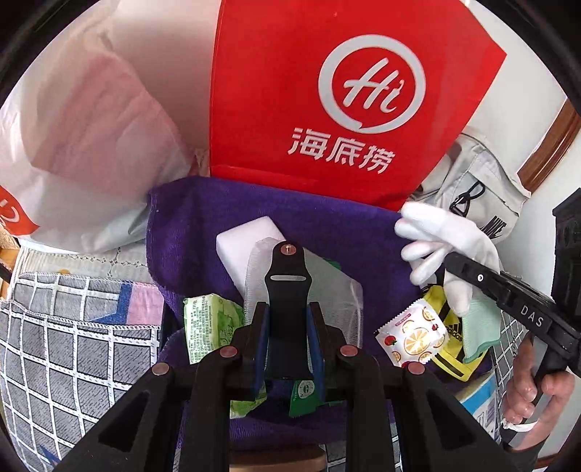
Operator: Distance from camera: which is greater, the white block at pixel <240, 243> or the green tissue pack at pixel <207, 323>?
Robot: white block
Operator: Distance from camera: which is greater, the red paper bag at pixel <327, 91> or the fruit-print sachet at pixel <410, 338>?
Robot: fruit-print sachet
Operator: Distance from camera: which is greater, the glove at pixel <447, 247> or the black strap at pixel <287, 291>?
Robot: glove
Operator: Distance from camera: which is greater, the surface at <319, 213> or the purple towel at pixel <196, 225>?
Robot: surface at <319, 213>
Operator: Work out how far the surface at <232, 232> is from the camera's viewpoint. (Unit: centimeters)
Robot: 17.2
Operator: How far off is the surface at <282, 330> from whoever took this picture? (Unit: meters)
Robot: 0.120
